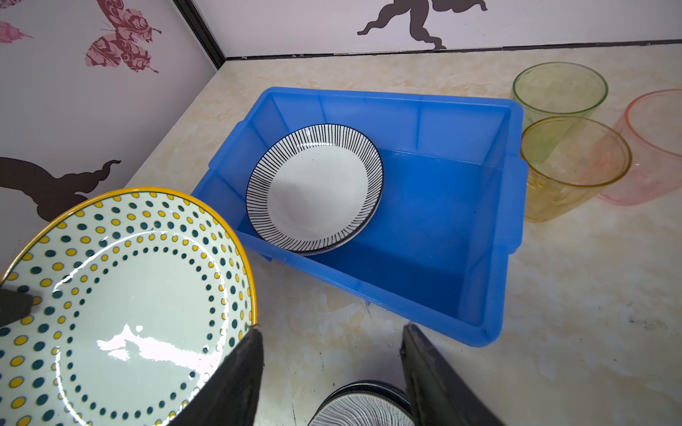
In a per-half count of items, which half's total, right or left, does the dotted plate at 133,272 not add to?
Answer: right
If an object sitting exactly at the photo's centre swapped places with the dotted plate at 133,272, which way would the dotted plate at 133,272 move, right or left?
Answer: right
